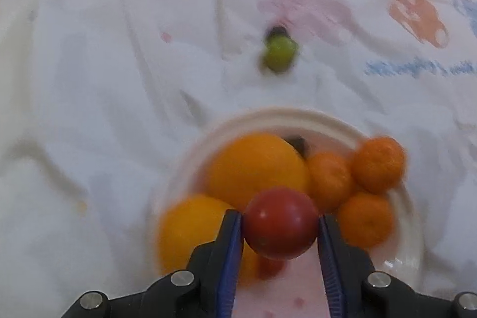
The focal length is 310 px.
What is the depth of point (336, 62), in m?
0.30
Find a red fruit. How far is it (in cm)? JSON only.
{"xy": [281, 218], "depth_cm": 11.2}
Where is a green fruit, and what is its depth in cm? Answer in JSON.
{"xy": [281, 50], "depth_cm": 26.6}
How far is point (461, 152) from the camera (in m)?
0.29
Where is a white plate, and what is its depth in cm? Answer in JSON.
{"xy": [270, 308], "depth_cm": 19.2}
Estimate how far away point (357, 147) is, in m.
0.25
